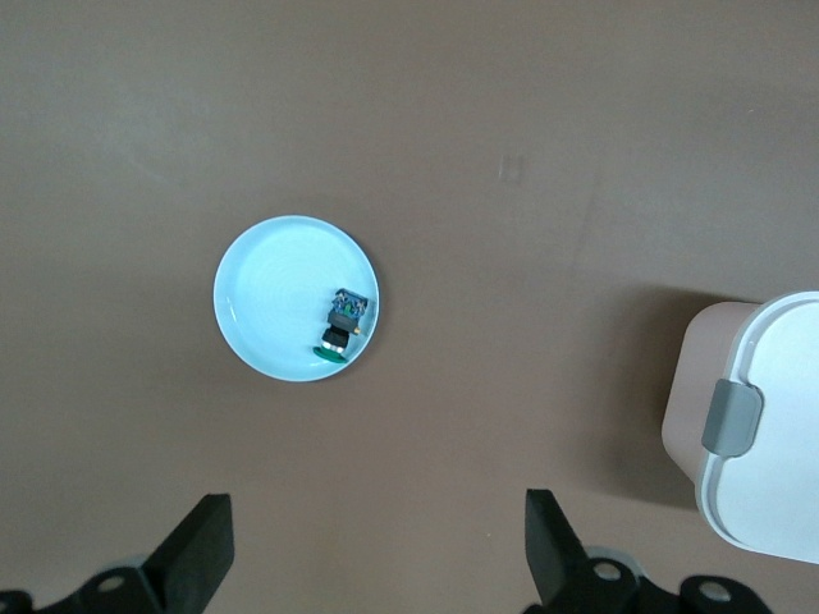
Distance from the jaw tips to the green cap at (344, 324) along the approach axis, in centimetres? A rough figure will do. 38 centimetres
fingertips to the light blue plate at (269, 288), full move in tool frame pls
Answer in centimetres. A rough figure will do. left by 15 centimetres, up by 5 centimetres, forward by 40 centimetres
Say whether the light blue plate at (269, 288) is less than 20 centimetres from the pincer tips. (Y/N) N
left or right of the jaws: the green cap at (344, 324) left
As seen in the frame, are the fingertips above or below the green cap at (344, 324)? below
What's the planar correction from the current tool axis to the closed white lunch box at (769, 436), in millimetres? right by 314 millimetres, down by 66 millimetres
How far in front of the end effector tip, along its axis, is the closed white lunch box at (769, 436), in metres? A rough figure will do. 0.25 metres
